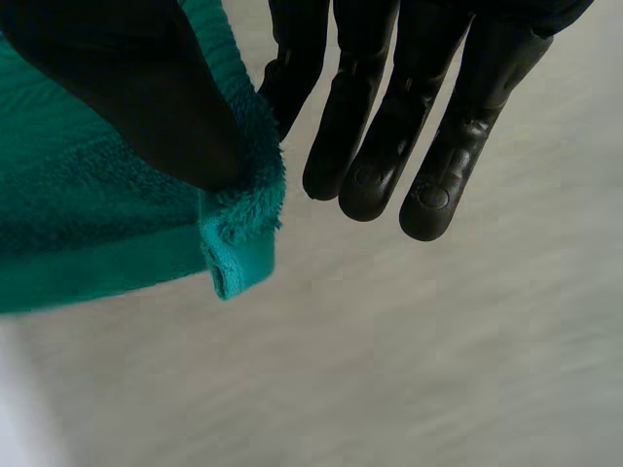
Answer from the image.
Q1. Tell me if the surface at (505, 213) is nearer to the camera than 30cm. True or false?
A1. false

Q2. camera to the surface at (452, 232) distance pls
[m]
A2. 0.590m

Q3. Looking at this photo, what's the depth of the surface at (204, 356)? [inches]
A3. 21.7in

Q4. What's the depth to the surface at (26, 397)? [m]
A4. 0.519m

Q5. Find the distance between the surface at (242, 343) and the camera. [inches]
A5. 21.9in

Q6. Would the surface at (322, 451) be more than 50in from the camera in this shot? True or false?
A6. false

